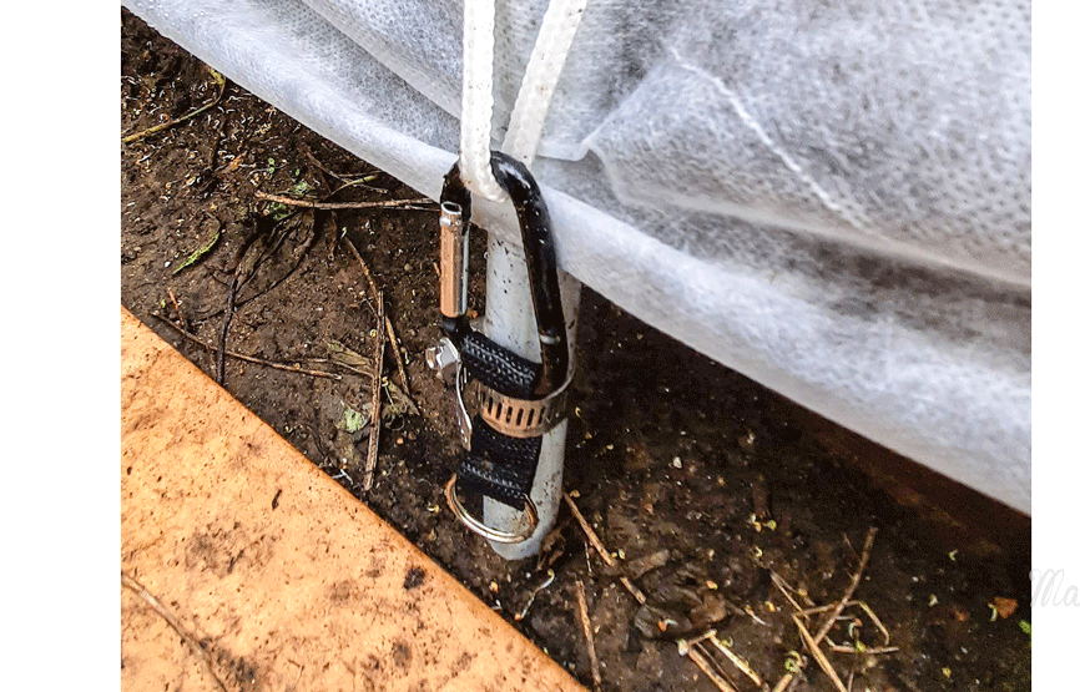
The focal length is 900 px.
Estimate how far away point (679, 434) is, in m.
0.272
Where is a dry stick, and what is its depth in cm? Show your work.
Pixel: (377, 399)
Endpoints: (369, 489), (382, 294)
Apparent size = sqrt((382 - 369)**2 + (489 - 294)**2) = 195 px
True size ~ 6.0 cm
Depth = focal length * true size / apparent size = 900 * 6.0 / 195 = 27.7 cm
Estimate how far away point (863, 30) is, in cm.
10.4
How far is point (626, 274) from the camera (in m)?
0.128
